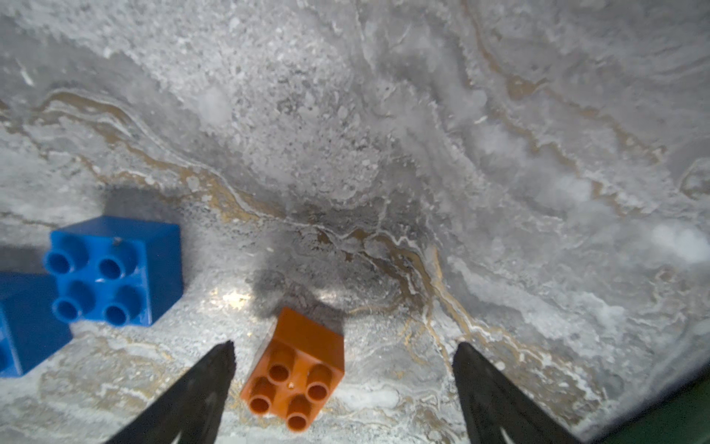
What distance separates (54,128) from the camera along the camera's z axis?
0.303 feet

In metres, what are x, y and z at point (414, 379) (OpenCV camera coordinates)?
(0.034, 0.074, 0.122)

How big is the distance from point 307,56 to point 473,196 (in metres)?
0.08

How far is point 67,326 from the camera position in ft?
0.36

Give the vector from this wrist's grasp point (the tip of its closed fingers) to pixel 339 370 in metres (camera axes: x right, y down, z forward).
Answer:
(-0.003, 0.005, 0.002)

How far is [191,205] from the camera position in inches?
3.94

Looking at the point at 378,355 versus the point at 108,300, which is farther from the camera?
the point at 378,355

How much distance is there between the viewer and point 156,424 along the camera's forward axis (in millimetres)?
60

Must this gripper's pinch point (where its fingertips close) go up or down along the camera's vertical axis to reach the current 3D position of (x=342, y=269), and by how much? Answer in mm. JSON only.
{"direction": "up", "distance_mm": 30}

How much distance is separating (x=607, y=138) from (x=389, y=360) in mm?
125

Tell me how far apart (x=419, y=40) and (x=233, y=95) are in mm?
69

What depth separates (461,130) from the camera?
9.5 centimetres

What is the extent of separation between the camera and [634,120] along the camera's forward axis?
0.10 m

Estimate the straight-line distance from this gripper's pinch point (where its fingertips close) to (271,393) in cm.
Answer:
3.2

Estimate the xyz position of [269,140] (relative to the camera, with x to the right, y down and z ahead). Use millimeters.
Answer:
(-28, -27, 94)

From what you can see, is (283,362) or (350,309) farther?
(350,309)

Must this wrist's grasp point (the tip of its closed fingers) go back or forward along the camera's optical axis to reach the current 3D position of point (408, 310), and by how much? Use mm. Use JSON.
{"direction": "forward", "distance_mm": 18}

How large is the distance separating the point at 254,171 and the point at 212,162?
1.6 cm

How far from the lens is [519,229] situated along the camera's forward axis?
0.10m

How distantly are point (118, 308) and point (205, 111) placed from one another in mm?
73

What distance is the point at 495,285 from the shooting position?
110 mm

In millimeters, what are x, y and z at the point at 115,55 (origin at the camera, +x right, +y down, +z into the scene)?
(-81, -53, 87)

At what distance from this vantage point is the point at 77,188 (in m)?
0.10

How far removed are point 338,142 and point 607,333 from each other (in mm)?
150
